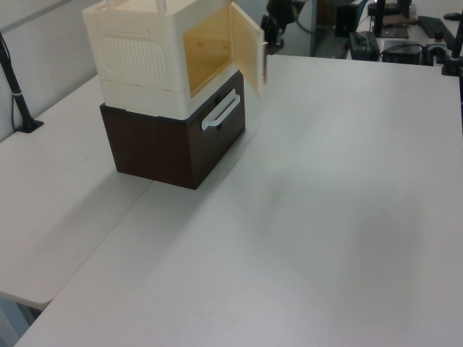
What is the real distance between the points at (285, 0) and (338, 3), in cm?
15.1
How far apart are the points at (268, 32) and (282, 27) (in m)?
0.042
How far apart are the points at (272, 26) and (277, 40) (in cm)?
3.8
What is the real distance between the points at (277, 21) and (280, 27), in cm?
1.6
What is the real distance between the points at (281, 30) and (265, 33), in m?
0.058
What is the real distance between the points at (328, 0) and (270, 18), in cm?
20.7
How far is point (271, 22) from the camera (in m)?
1.009
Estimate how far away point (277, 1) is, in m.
0.946
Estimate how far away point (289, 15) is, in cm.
95.7
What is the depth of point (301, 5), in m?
0.953
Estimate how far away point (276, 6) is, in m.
0.951
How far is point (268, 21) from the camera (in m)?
1.010
